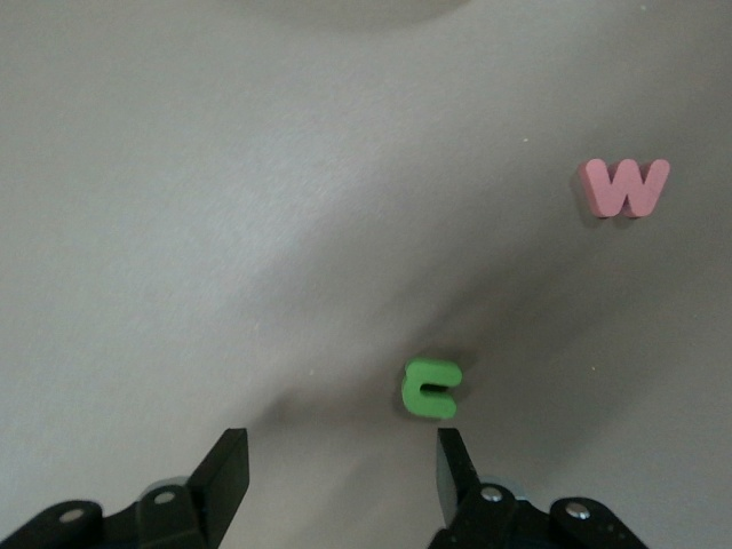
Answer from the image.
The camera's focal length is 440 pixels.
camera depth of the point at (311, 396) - 20 centimetres.
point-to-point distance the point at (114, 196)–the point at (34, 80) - 6 centimetres.
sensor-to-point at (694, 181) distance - 19 centimetres.
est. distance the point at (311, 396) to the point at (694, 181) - 19 centimetres.
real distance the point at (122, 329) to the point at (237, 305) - 5 centimetres.
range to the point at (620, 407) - 20 centimetres.
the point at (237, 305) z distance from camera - 19 centimetres.
